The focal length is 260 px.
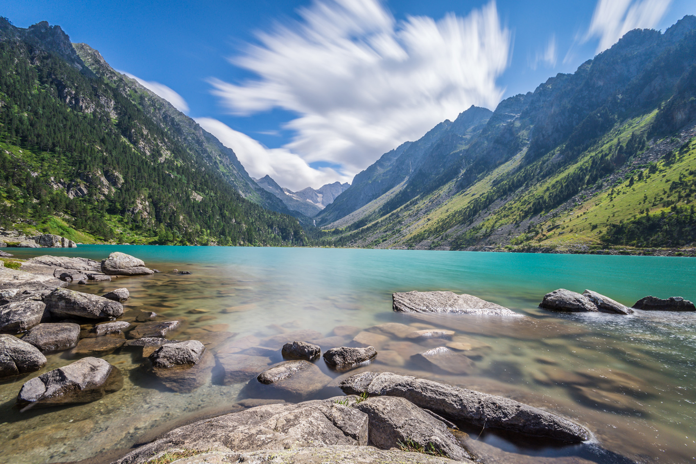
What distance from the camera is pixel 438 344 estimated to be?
47.9ft

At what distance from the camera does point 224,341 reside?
14.7 m

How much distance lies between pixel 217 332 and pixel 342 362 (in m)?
8.82

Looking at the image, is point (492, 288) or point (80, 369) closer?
point (80, 369)

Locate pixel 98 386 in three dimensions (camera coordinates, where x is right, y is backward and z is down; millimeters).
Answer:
(-9010, -9430, 5573)

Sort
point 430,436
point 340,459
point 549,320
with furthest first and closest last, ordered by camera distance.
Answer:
1. point 549,320
2. point 430,436
3. point 340,459

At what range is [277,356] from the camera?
13047 mm

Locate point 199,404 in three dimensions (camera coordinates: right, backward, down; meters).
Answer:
(-5.03, -8.88, 5.86)

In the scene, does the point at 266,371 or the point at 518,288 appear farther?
the point at 518,288

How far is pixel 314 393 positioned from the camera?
9805 millimetres

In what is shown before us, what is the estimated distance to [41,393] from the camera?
8.55 metres

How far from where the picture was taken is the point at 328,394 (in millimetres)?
9734

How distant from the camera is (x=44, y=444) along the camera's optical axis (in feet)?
22.1

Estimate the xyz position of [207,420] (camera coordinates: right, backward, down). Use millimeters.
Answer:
(-3375, -6285, 4542)

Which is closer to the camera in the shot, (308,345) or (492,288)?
(308,345)

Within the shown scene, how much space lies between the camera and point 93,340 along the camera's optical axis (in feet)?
45.0

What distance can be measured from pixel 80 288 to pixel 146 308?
11985 mm

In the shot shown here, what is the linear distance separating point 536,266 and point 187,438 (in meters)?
79.1

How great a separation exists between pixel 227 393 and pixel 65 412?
179 inches

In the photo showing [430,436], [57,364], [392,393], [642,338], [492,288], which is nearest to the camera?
[430,436]

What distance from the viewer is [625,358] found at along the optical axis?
13031mm

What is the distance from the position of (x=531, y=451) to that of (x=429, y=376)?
4461 millimetres

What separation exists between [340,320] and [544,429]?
13.4 metres
